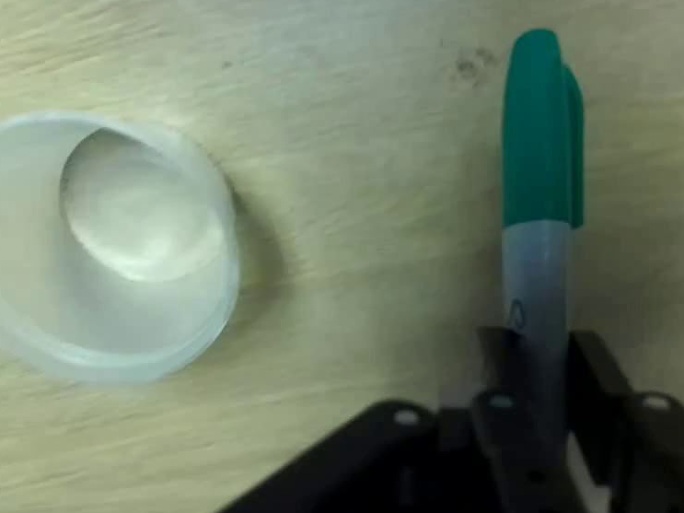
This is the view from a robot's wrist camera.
The longest side of the green cap @ (x=543, y=96) is approximately five centimetres.
The physical width of the green cap @ (x=543, y=96) comes out to two centimetres.
The green cap @ (x=543, y=96) has a depth from the camera of seventeen centimetres.
